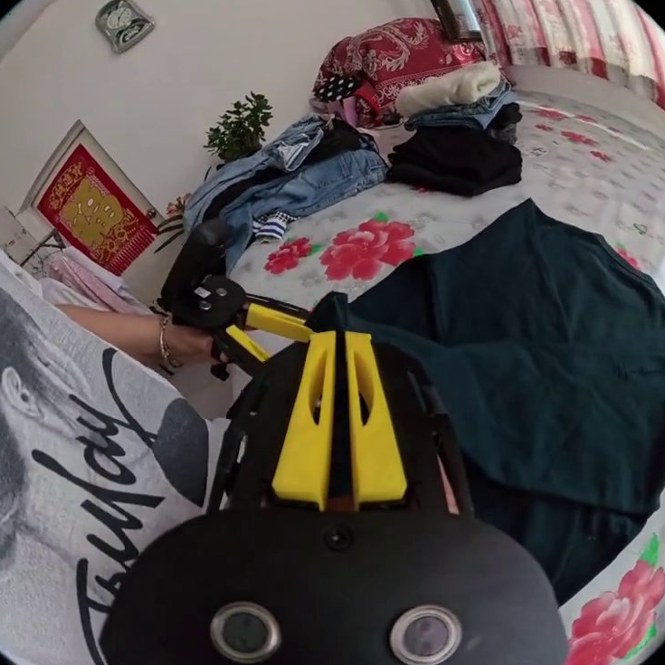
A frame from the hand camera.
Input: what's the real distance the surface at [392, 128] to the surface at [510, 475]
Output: 141.1 cm
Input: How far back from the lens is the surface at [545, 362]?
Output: 24.2 cm
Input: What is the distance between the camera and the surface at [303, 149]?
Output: 66.1 cm
